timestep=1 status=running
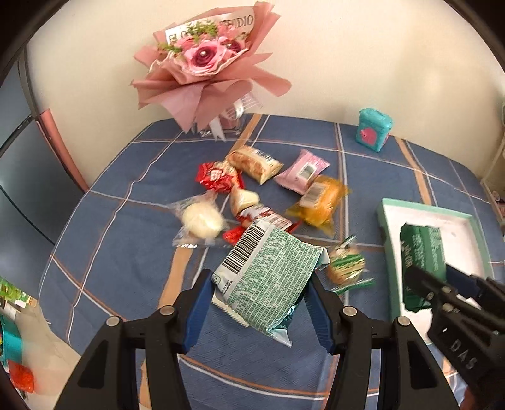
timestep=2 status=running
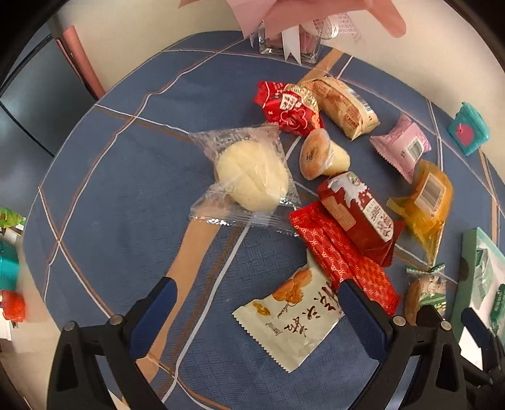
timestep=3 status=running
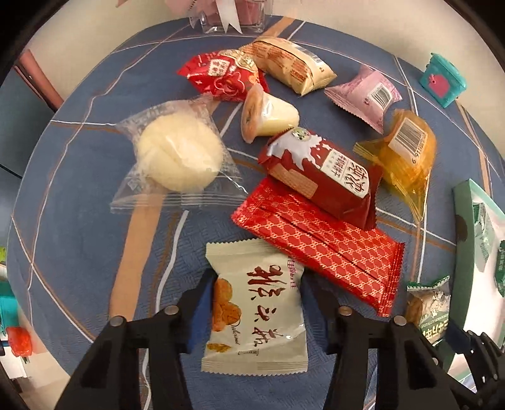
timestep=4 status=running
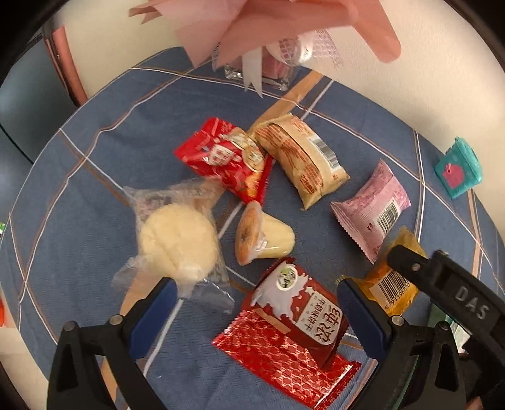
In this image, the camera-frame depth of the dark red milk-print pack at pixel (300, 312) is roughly 11.5 centimetres.
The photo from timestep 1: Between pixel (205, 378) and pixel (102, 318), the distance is 19.8 centimetres.
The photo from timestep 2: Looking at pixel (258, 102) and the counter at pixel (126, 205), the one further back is the counter at pixel (126, 205).
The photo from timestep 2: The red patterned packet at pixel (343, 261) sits 12.7 centimetres from the camera.
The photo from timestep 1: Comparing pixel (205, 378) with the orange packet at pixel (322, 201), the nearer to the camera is pixel (205, 378).
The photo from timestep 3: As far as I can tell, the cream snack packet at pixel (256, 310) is 9.9 centimetres from the camera.
